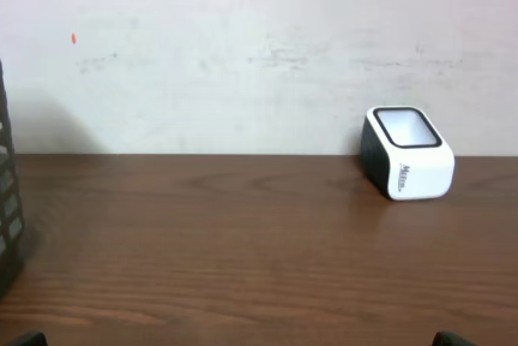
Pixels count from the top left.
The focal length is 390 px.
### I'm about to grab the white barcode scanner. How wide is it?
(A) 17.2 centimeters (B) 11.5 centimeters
B

